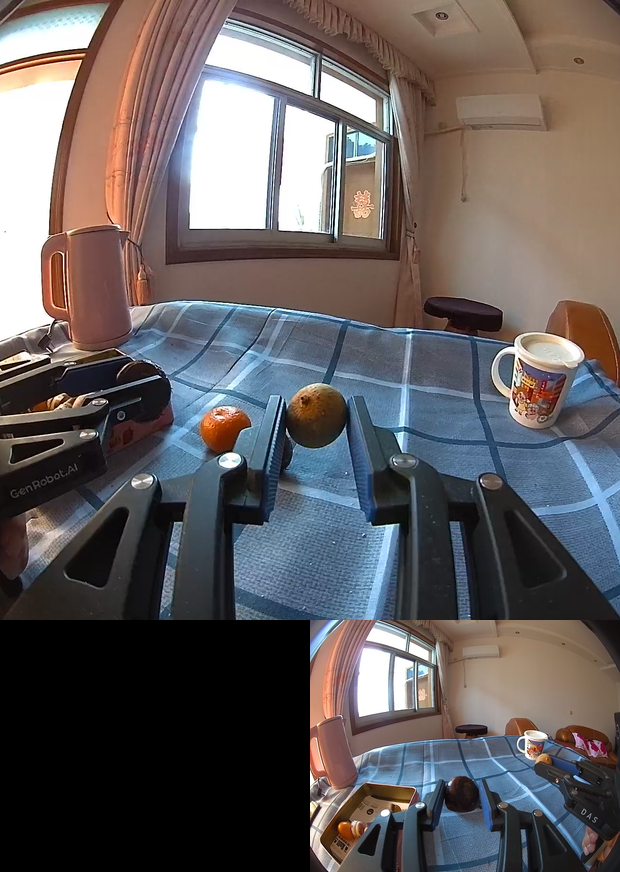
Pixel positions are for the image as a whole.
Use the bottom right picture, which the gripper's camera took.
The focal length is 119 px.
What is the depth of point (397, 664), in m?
1.124
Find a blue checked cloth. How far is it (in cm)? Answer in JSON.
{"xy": [465, 756], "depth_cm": 41.3}
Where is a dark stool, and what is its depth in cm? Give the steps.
Position in the image: (471, 730)
Opposite edges: (455, 731), (487, 731)
Size in pixels = 487 - 455 = 32 px
True size ~ 58.1 cm
Depth = focal length * true size / size in pixels = 119 * 58.1 / 32 = 216.1 cm
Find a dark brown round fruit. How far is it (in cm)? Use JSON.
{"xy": [461, 794], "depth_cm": 10.4}
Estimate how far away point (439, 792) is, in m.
0.095
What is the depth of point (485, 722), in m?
2.441
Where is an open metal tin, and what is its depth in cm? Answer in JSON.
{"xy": [368, 788], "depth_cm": 20.6}
